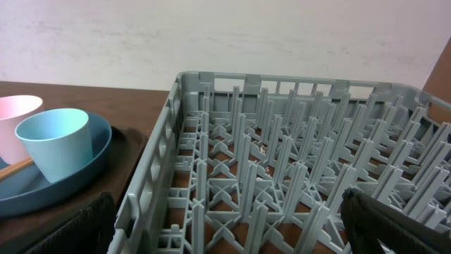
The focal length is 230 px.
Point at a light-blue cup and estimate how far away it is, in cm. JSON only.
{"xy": [55, 144], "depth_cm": 26.1}
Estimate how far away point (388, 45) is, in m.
0.546
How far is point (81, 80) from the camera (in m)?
0.598
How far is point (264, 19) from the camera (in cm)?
52.2
